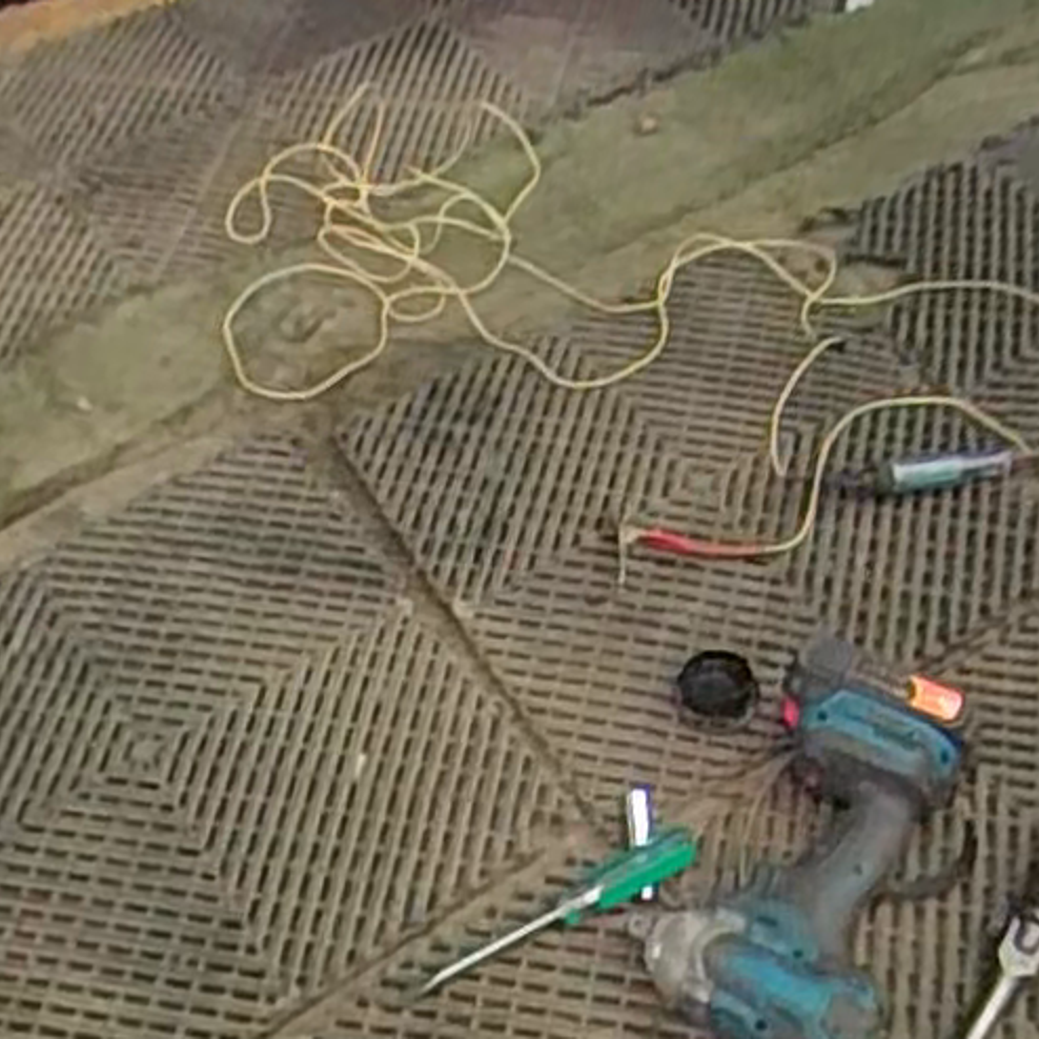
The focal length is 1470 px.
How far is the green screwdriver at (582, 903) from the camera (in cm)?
86.8
